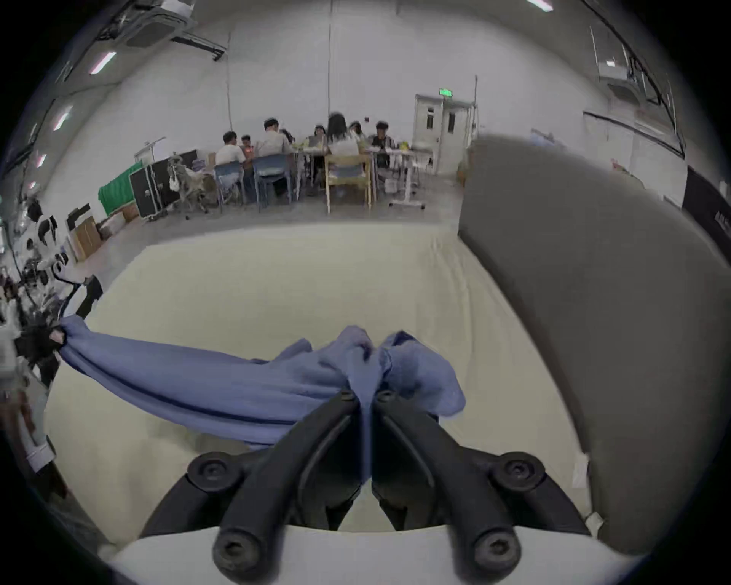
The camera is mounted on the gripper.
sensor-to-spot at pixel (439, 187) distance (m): 4.01
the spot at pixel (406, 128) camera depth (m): 4.25
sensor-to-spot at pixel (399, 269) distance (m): 0.74
